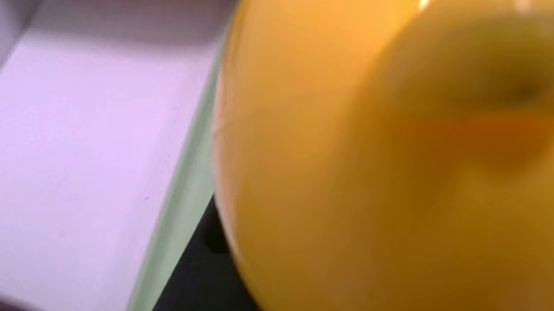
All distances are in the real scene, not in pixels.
[request] Measure the straight-line distance from the point at (48, 185) to the point at (147, 198).
[reply] 3 inches.
[request] In this picture, how far from the camera is the point at (80, 294)?
[reply] 10 inches.
[request] What distance is the point at (28, 117) from the camera at?
[reply] 13 inches.
